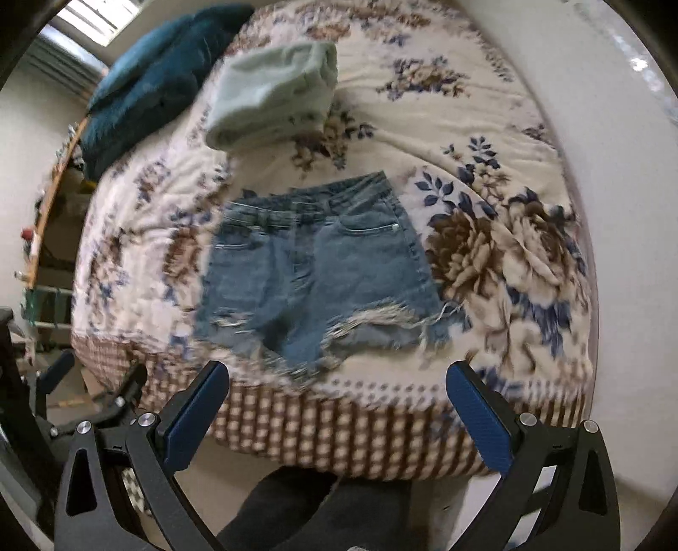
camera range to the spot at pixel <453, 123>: 15.3 in
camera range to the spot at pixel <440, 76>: 16.2 in
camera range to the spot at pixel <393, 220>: 15.2 in
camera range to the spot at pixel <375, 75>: 17.7 in
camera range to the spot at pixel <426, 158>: 15.4 in
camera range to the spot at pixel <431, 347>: 13.7 in
